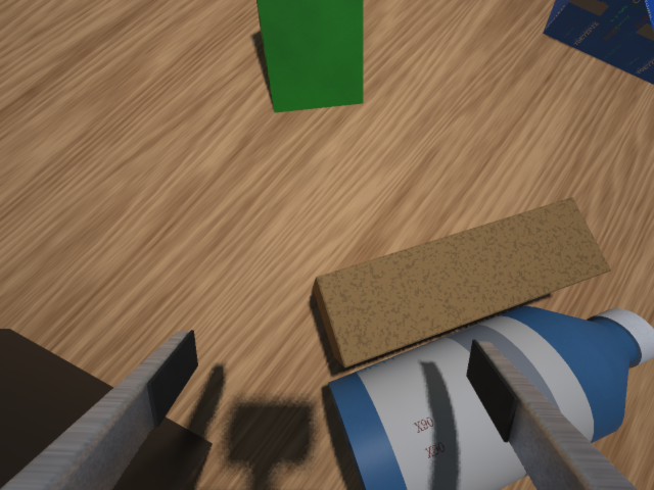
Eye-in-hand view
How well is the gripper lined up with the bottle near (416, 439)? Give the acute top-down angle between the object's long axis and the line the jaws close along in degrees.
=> 21
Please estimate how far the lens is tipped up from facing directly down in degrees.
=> 15
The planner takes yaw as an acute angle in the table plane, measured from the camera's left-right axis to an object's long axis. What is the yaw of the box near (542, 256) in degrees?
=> 18
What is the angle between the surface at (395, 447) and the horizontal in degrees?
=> 14
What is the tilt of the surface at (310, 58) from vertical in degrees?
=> 43
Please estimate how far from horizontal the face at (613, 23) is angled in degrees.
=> 90
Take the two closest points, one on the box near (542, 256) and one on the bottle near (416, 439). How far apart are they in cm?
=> 0.4
